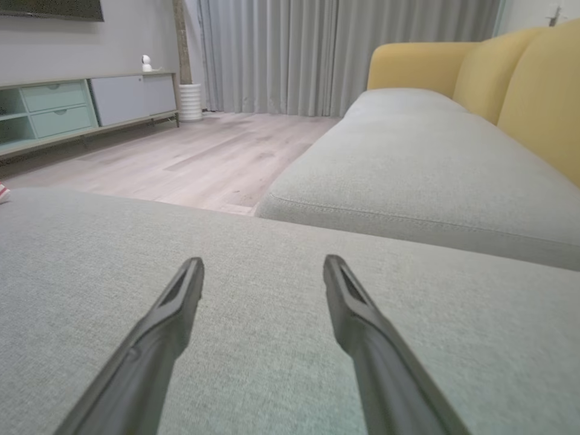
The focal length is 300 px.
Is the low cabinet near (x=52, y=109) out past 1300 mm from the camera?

Yes.

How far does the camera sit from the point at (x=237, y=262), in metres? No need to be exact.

0.25 m.

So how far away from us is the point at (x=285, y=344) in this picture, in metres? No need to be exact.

0.17 m.

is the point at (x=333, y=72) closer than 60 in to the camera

No.

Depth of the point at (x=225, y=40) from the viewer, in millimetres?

3592 mm.

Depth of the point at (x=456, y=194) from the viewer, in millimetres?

476 mm.

